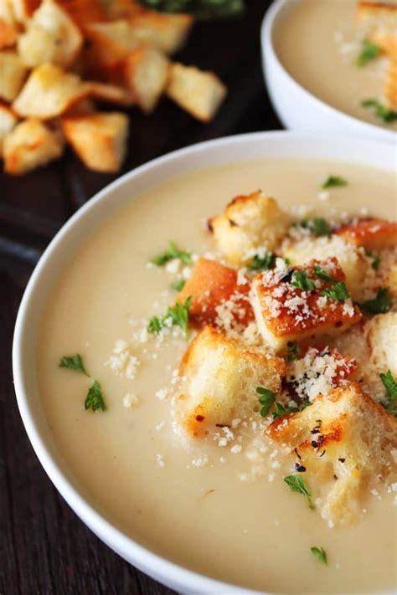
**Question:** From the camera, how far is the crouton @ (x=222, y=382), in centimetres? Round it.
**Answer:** Around 28 cm.

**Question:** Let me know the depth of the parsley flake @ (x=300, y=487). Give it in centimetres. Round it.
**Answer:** Around 27 cm.

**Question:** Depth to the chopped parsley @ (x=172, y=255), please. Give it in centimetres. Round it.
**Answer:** Around 33 cm.

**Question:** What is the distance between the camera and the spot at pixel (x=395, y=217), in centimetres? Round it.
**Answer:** Around 34 cm.

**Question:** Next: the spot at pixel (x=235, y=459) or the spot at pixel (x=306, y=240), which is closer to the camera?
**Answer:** The spot at pixel (x=235, y=459).

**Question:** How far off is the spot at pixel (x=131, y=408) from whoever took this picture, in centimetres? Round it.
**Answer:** Around 29 cm.

